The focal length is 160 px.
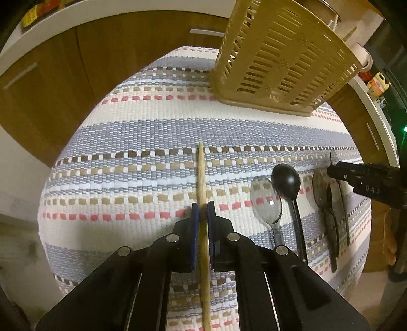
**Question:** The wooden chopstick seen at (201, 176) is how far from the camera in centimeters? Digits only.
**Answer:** 13.9

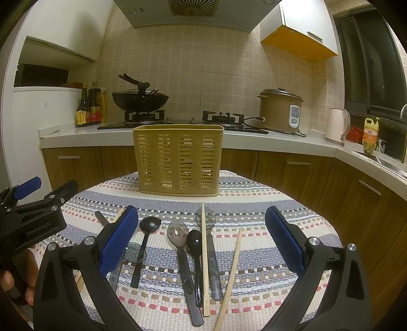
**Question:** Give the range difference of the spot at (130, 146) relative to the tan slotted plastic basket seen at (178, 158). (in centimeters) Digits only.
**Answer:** 18.3

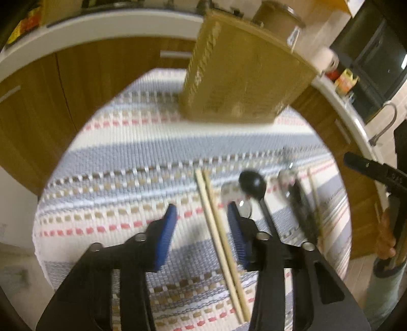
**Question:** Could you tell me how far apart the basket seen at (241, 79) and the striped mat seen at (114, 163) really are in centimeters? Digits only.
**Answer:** 17.4

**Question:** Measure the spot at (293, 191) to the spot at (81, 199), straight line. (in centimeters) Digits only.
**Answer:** 27.5

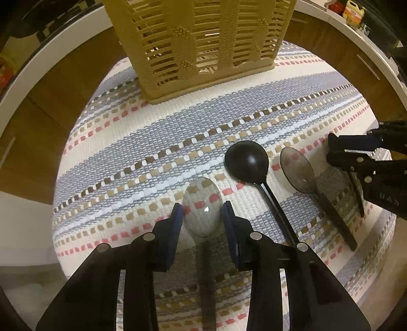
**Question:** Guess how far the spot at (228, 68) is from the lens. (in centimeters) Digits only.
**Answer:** 15.0

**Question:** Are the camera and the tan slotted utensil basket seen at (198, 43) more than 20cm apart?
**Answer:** no

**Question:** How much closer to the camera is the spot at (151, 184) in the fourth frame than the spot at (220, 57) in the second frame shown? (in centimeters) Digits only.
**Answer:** 77.7

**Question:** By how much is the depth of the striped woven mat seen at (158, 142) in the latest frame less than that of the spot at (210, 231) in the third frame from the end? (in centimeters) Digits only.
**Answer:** 8.7

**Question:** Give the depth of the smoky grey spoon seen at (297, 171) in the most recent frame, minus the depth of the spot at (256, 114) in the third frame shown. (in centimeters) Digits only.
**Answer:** -11.1

